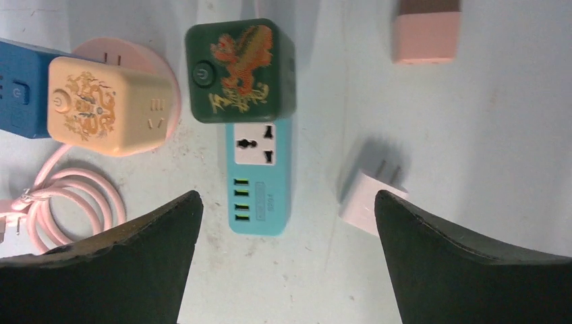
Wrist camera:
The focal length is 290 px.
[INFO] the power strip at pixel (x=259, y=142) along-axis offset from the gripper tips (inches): 3.0
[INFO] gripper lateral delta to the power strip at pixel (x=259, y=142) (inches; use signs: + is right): -0.9
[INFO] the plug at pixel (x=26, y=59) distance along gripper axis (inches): 3.4
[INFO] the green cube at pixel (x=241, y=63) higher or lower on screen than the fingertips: higher
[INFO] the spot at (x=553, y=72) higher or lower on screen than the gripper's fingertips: higher
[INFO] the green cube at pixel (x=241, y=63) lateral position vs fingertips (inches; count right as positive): -1.0
